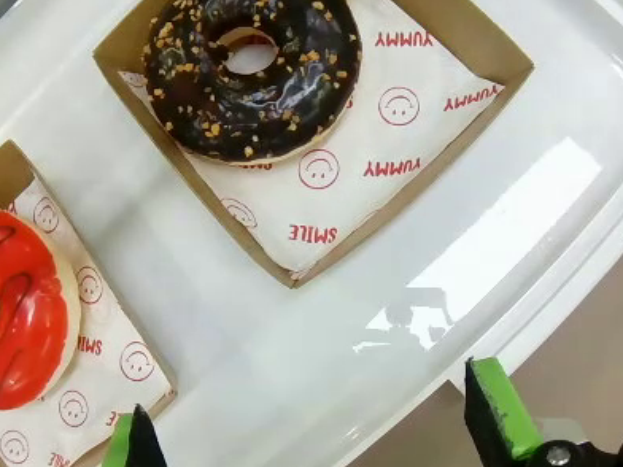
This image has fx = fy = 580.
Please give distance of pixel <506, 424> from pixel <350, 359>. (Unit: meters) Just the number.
0.132
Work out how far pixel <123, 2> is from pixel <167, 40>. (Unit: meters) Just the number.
0.064
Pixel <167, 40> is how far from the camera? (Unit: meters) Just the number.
0.224
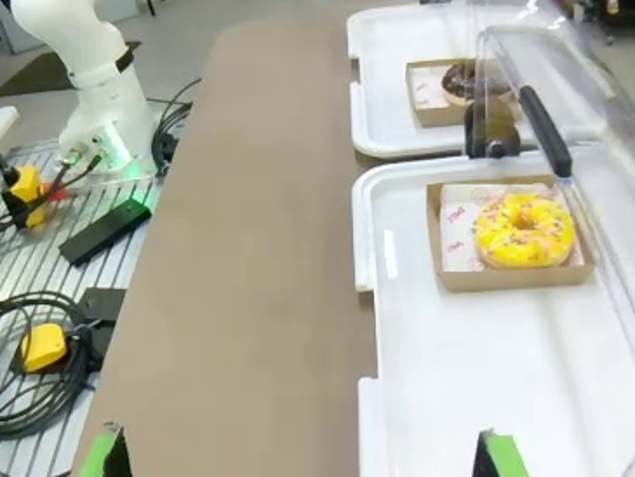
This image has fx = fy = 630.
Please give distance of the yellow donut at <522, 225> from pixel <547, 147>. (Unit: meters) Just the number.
0.212
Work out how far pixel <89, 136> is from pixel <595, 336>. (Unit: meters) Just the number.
0.893
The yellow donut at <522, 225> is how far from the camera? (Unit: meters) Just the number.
0.559
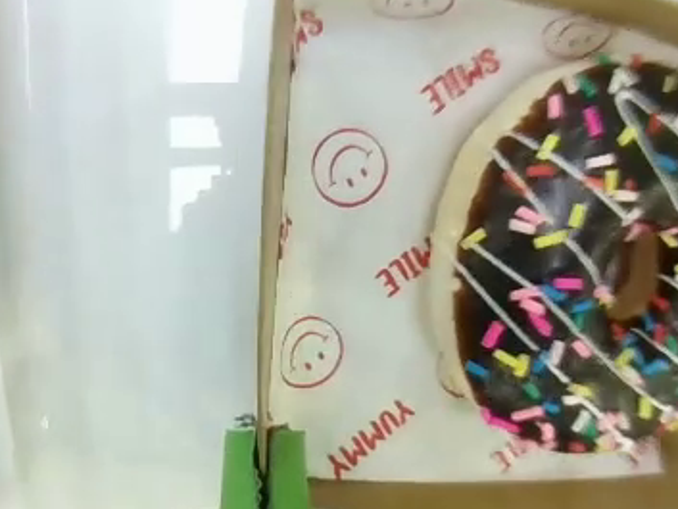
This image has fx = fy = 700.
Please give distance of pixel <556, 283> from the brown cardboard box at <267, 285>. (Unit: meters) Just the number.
0.068
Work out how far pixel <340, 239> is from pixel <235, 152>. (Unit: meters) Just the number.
0.033
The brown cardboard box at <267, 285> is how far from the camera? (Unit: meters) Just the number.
0.159
